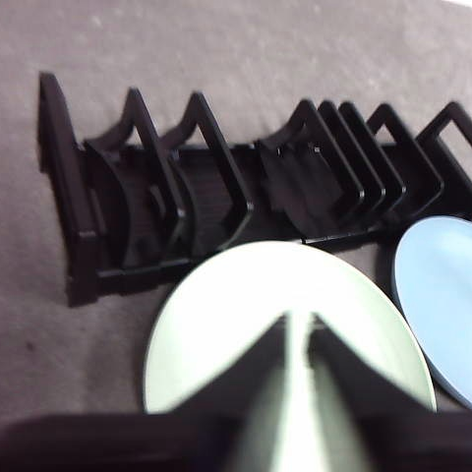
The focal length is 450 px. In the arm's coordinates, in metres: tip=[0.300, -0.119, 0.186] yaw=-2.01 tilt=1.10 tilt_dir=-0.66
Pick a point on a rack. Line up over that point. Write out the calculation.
Rack: at (317, 188)
Where the gripper would land: below the picture
Error right in the picture ≈ 0.074 m
Error up in the picture ≈ 0.219 m
Picture right, in the arm's axes = (cos(yaw), sin(yaw)) = (cos(-2.01), sin(-2.01)) = (-0.425, -0.905)
Picture up, in the arm's axes = (-sin(yaw), cos(yaw)) = (0.905, -0.425)
Move = error right × picture right + error up × picture up = 0.074 × (-0.425, -0.905) + 0.219 × (0.905, -0.425) = (0.167, -0.160) m
Target = tip + move = (0.300, -0.119) + (0.167, -0.160) = (0.467, -0.279) m
Distance to move = √(0.167² + (-0.160)²) = 0.231 m
Lined up already (within 0.02 m)? 0.231 ≥ 0.02, so no
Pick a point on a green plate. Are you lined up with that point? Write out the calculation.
Green plate: at (234, 315)
Where the gripper would land: below the picture
Error right in the picture ≈ 0.023 m
Error up in the picture ≈ 0.105 m
Picture right, in the arm's axes = (cos(yaw), sin(yaw)) = (cos(-2.01), sin(-2.01)) = (-0.425, -0.905)
Picture up, in the arm's axes = (-sin(yaw), cos(yaw)) = (0.905, -0.425)
Move = error right × picture right + error up × picture up = 0.023 × (-0.425, -0.905) + 0.105 × (0.905, -0.425) = (0.085, -0.065) m
Target = tip + move = (0.300, -0.119) + (0.085, -0.065) = (0.385, -0.184) m
Distance to move = √(0.085² + (-0.065)²) = 0.107 m
Lined up (within 0.02 m)? 0.107 ≥ 0.02, so no
